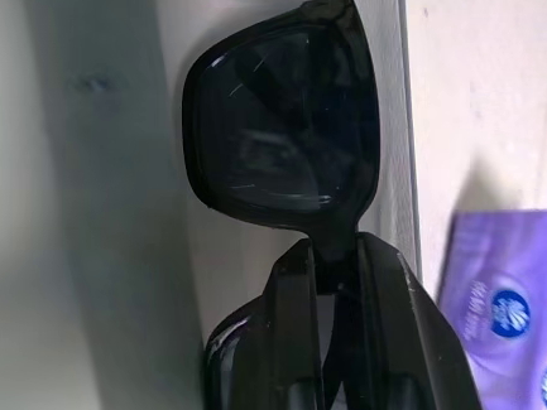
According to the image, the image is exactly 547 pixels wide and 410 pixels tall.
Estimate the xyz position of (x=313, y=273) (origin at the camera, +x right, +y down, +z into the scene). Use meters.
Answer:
(0.009, 0.015, 0.111)

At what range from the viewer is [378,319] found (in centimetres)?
9.2

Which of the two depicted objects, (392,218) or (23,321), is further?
(392,218)

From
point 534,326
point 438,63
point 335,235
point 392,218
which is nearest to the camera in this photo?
point 335,235

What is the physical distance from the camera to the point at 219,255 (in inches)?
6.58

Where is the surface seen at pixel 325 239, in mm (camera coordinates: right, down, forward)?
(13, 8, 121)

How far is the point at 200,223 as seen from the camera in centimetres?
16.1

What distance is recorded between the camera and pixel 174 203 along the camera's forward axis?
0.155 metres

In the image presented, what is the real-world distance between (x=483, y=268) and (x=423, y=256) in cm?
3.3

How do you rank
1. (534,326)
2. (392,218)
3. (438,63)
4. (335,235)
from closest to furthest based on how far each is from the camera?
(335,235)
(392,218)
(534,326)
(438,63)

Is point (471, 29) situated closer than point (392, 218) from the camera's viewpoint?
No

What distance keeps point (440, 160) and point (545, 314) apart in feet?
0.330

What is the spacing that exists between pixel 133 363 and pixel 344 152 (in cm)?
8.6

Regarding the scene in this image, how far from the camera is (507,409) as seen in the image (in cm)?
23.0

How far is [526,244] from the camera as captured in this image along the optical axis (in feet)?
0.840

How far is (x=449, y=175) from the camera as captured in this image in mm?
292

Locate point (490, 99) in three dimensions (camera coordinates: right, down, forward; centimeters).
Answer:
(15.0, -7.3, 33.8)

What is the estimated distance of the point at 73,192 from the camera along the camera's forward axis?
134 millimetres

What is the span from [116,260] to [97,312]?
1.5 cm

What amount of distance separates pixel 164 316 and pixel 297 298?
0.065 meters

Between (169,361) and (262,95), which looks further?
(169,361)

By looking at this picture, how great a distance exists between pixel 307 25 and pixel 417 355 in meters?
0.089

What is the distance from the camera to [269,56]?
5.16 inches
